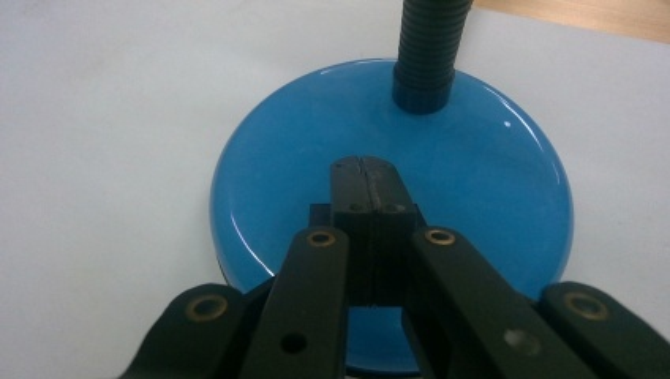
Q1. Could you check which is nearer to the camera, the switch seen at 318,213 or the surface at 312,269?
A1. surface at 312,269

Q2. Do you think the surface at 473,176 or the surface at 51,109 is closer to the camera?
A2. surface at 473,176

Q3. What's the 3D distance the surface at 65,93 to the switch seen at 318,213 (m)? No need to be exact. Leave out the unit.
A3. 0.20

